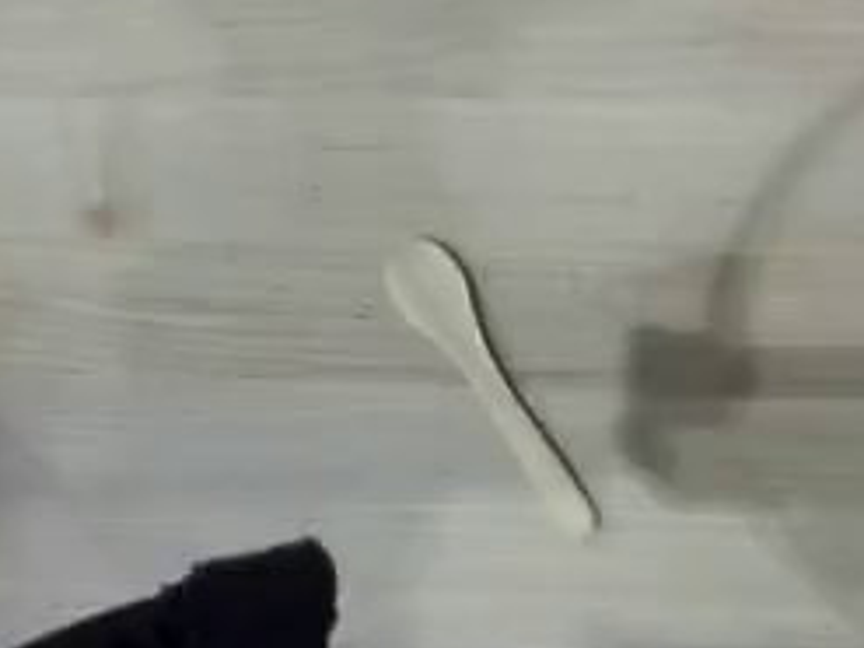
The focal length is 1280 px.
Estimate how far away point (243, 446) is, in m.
0.439
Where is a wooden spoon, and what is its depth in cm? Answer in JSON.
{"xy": [428, 278], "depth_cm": 41.2}
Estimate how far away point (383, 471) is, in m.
0.433
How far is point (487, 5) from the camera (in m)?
0.395
